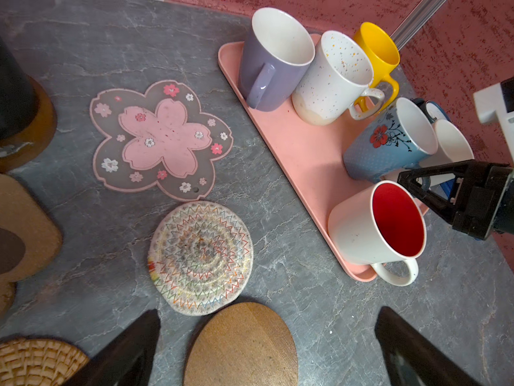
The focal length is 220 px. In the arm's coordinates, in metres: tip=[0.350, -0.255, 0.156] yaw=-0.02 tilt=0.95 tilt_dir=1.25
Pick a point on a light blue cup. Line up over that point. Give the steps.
Light blue cup: at (387, 142)
Going straight down, the gripper lands at: (210, 311)
Offset right in the image ≈ 0.191 m
Offset up in the image ≈ 0.176 m
Image right, in the arm's axes = (cos(yaw), sin(yaw)) = (cos(-0.02), sin(-0.02)) = (1.000, -0.020)
Image up, in the arm's axes = (-sin(yaw), cos(yaw)) = (0.020, 1.000)
Move = offset right * image right + offset up * image up = 0.191 * (1.000, -0.020) + 0.176 * (0.020, 1.000) = (0.195, 0.172) m
Target = tip + move = (0.350, -0.255) + (0.195, 0.172) = (0.545, -0.083) m
Length of the move = sqrt(0.195^2 + 0.172^2) = 0.260 m
Lined up to begin with (within 0.02 m)? 0.260 >= 0.02, so no
